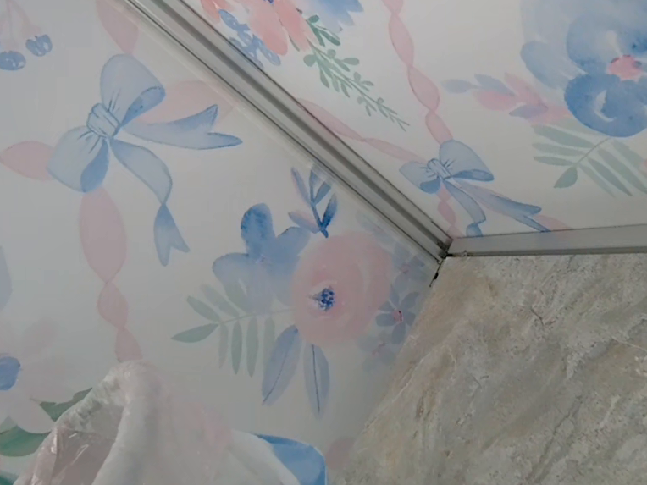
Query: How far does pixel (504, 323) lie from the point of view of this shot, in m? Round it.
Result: around 0.53 meters
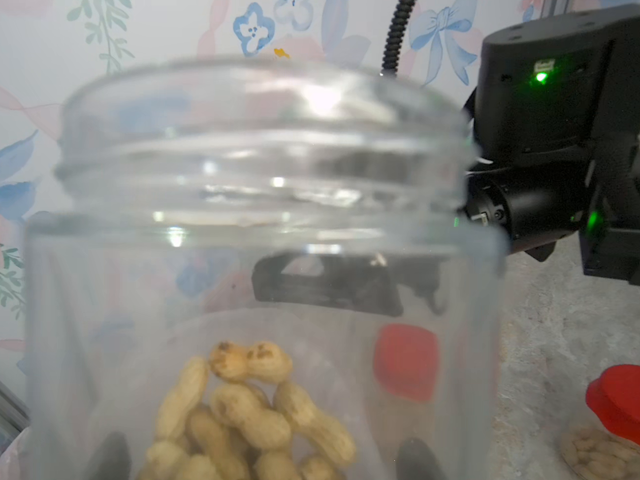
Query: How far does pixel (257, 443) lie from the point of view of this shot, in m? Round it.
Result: around 0.08 meters
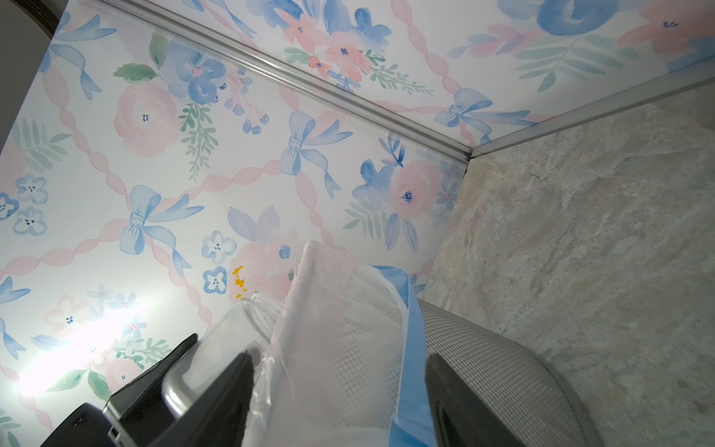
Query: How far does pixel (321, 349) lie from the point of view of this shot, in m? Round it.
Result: around 0.16 meters
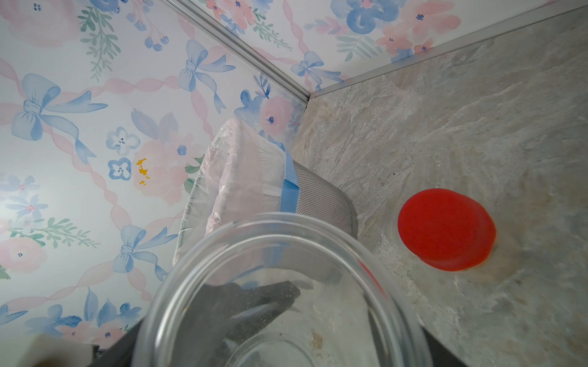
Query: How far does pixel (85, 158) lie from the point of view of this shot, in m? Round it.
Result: around 0.54 meters
